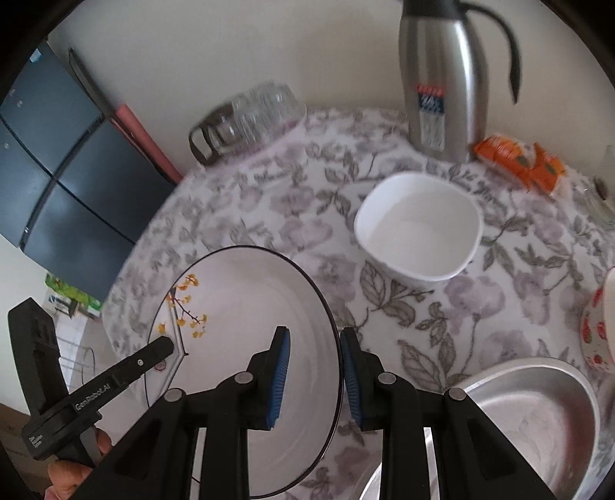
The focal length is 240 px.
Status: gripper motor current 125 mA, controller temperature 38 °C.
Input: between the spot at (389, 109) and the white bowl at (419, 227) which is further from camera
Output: the spot at (389, 109)
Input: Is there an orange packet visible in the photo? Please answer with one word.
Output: Yes
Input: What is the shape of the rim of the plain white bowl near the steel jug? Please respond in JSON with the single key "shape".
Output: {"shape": "round"}
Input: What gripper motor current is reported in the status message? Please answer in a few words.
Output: 125 mA
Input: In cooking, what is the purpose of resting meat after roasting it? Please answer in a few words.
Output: To help it retain its juices
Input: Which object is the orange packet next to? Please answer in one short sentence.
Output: The orange packet is next to the steel jug.
